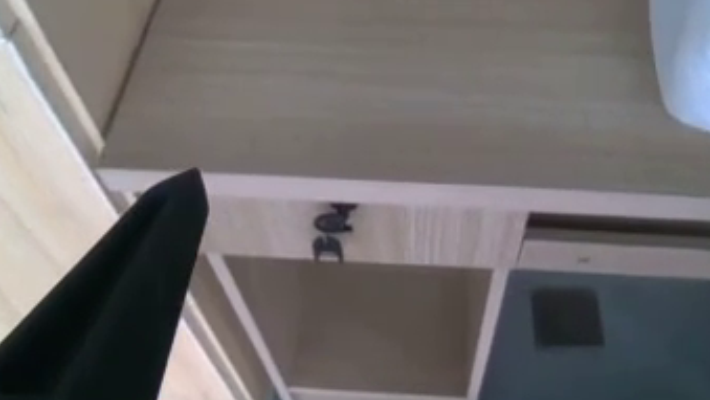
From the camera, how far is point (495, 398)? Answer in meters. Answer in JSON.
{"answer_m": 1.13}
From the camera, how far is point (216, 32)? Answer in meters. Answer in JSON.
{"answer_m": 0.59}
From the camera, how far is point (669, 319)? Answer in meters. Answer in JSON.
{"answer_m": 1.18}
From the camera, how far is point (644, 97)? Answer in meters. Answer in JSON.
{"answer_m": 0.53}
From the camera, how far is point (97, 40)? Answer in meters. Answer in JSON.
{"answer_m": 0.52}
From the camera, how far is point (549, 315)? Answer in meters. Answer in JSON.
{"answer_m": 1.20}
